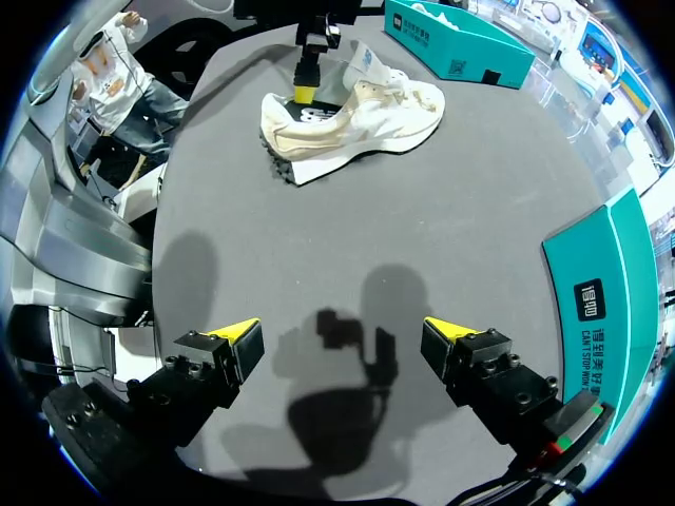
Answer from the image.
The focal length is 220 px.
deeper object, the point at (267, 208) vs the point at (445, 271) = the point at (267, 208)
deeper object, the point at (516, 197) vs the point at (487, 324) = the point at (516, 197)
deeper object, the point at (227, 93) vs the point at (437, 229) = the point at (227, 93)
